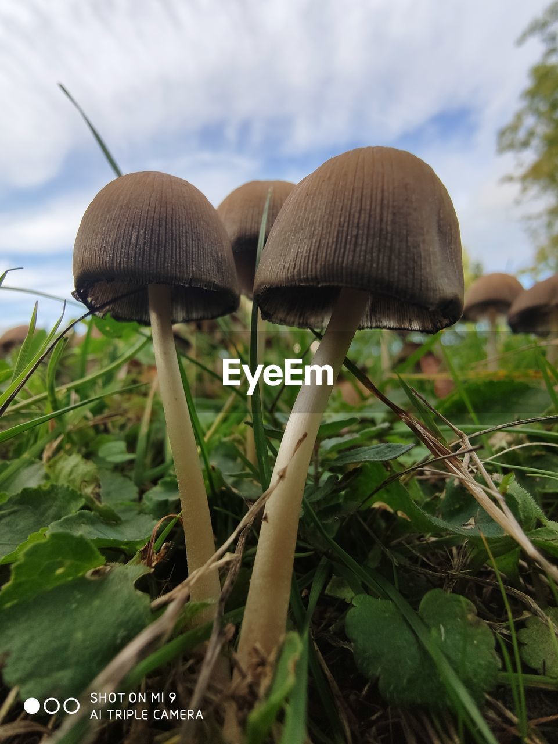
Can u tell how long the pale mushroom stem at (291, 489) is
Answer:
0.066 meters.
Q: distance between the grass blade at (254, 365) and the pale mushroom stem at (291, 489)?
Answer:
0.027 meters.
